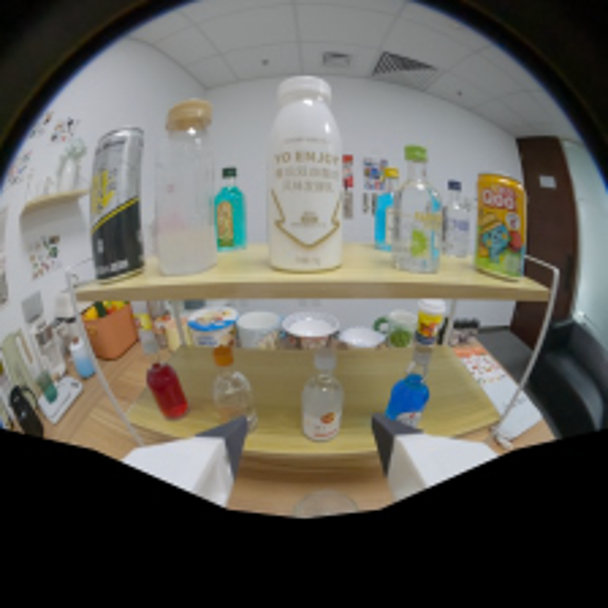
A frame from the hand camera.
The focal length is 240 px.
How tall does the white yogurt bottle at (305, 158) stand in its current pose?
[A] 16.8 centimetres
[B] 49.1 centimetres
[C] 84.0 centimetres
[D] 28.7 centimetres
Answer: [D]
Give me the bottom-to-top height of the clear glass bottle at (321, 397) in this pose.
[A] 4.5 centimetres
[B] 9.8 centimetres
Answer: [B]
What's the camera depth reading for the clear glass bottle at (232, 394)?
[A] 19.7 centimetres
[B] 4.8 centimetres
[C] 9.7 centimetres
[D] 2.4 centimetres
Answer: [A]
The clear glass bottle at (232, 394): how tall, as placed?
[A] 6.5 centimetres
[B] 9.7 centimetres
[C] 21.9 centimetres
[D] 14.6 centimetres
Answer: [B]
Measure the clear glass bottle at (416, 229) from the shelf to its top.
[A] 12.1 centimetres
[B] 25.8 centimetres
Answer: [B]
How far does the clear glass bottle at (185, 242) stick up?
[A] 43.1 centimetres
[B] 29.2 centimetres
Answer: [B]
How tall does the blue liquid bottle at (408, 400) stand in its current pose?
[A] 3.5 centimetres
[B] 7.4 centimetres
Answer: [B]
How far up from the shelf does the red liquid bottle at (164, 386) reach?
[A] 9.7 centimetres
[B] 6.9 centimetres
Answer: [B]
